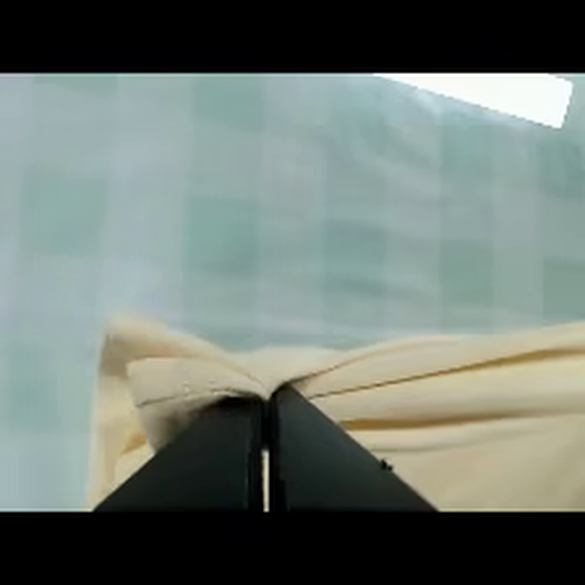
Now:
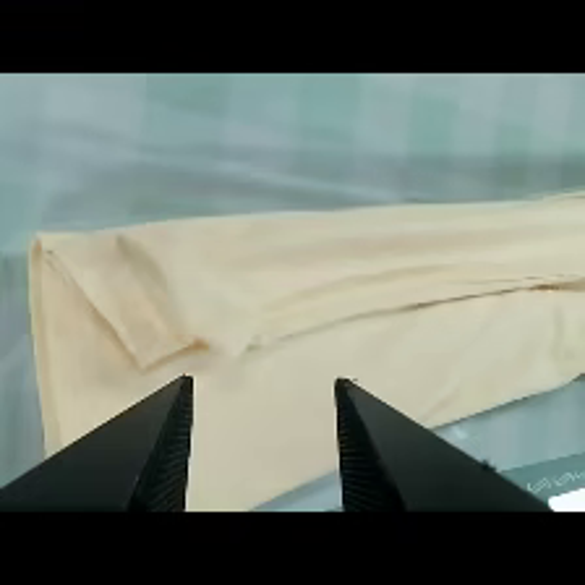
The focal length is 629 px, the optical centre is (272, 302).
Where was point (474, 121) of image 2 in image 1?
[535, 263]
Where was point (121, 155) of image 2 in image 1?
[184, 315]
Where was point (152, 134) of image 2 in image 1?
[211, 296]
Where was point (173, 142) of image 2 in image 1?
[229, 301]
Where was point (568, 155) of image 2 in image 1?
out of view
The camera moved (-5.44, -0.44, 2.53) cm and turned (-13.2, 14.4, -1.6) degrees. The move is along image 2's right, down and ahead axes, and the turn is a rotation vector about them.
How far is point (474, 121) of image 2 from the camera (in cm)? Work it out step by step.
Match in image 1: (535, 263)
Lens distortion: small
Corrected for the turn = (535, 263) rotated by (13.2, -14.4, 1.6) degrees = (373, 125)
Shift in x = 373 − 474 = -101 px
Pixels from centre = 373 − 272 = 101 px
Depth = (focal length × move right − pixels from centre × move ahead) ÷ shift = (629 × (-5.44) − 101 × 2.53) ÷ (-101) = (-3421.76 − 255.53) ÷ (-101) = -3677.29 ÷ (-101) = 36.4 cm
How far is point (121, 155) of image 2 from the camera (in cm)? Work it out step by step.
Match in image 1: (184, 315)
Lens distortion: small
Corrected for the turn = (184, 315) rotated by (13.2, -14.4, 1.6) degrees = (10, 158)
Shift in x = 10 − 121 = -111 px
Pixels from centre = 10 − 272 = -262 px
Depth = (focal length × move right − pixels from centre × move ahead) ÷ shift = (629 × (-5.44) − (-262) × 2.53) ÷ (-111) = (-3421.76 − (-662.86)) ÷ (-111) = -2758.9 ÷ (-111) = 24.9 cm
